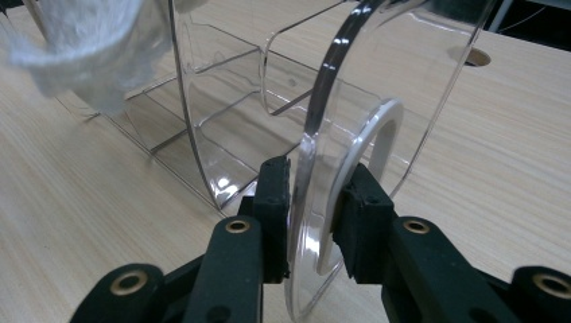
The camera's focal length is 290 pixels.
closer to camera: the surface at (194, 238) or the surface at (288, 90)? the surface at (194, 238)
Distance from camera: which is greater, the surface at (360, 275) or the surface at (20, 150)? the surface at (20, 150)
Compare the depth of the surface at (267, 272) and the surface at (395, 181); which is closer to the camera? the surface at (267, 272)
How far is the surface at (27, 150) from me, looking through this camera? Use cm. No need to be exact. 23 cm
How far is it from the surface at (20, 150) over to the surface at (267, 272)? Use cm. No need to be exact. 26 cm
